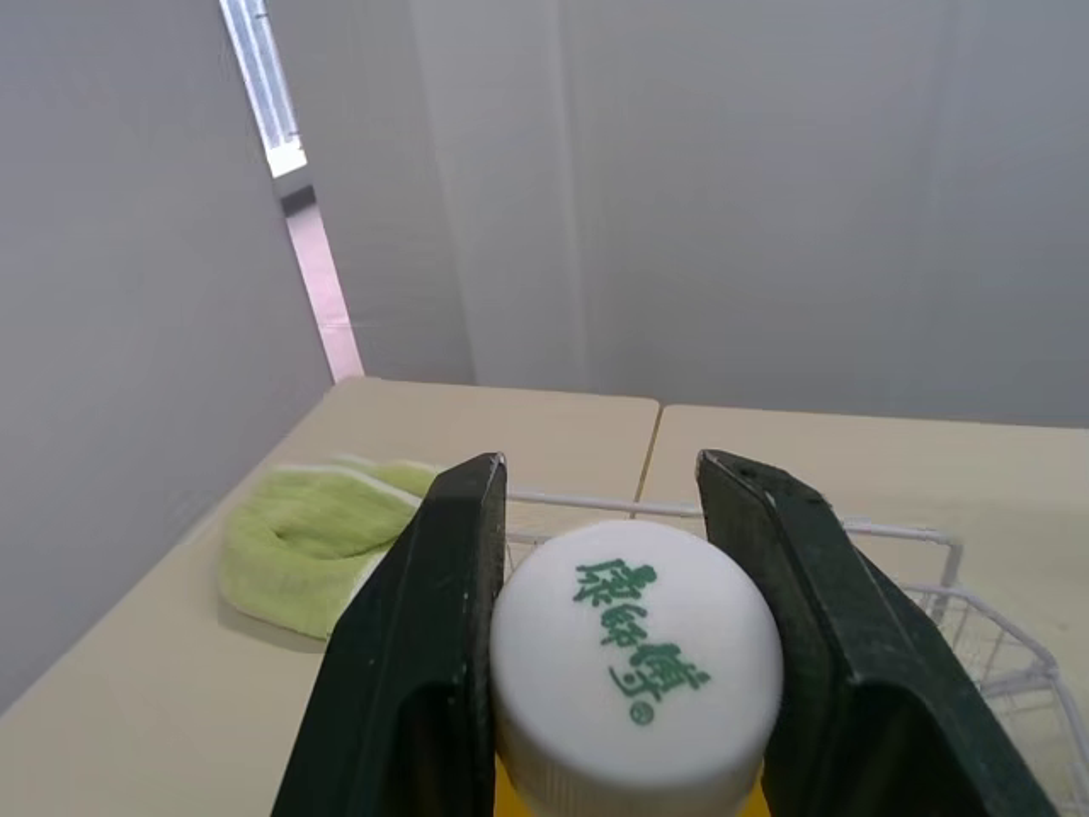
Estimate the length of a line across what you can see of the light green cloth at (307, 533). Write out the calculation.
Real size ≈ 13.5 cm
Edge pixels: (251, 615), (357, 463)
Size in the image = √((357 - 251)² + (615 - 463)²) = 185 px
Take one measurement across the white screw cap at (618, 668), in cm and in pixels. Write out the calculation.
Real size ≈ 2.9 cm
Edge pixels: (492, 668), (781, 668)
Size in the image = 781 - 492 = 289 px
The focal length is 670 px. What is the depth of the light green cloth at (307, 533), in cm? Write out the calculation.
Depth = focal length × real size / size in the image = 670 × 13.5 / 185 = 48.9 cm
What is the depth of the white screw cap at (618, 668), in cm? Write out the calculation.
Depth = focal length × real size / size in the image = 670 × 2.9 / 289 = 6.7 cm
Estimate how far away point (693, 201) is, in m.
0.840
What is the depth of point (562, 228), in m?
0.890
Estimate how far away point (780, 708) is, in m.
0.068
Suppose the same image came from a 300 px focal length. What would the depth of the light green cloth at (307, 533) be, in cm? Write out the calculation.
Depth = focal length × real size / size in the image = 300 × 13.5 / 185 = 21.9 cm
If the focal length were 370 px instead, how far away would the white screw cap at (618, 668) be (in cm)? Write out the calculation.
Depth = focal length × real size / size in the image = 370 × 2.9 / 289 = 3.7 cm
